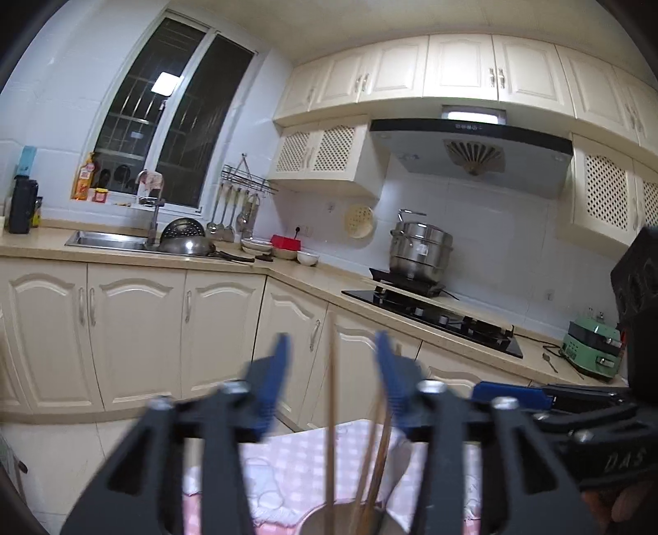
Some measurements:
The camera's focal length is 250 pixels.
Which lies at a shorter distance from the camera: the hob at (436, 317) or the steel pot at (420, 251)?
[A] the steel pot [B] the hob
[B] the hob

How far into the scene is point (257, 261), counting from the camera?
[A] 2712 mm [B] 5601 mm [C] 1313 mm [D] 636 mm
[C] 1313 mm

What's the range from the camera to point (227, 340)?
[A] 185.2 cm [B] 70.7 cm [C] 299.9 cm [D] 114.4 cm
[D] 114.4 cm

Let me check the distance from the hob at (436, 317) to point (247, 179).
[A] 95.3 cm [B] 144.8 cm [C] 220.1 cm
[B] 144.8 cm

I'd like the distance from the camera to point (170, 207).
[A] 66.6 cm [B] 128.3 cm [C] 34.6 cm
[B] 128.3 cm

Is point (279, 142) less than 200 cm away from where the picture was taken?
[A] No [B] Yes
[B] Yes

